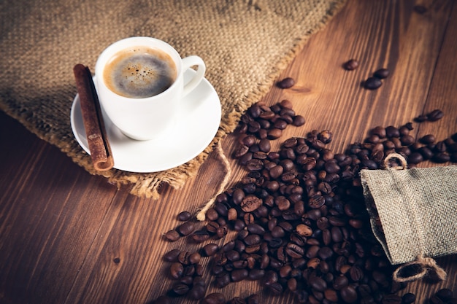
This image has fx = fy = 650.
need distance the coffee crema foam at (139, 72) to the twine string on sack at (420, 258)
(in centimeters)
That's roughly 25.3cm.
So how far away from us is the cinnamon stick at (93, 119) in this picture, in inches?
Roughly 19.1in from the viewpoint.
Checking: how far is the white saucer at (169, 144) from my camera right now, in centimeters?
About 51.5cm from the camera.
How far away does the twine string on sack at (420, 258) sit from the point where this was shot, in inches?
Estimated at 19.3in.
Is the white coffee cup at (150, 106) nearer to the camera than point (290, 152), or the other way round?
Closer: the white coffee cup at (150, 106)
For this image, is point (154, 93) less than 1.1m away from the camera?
Yes
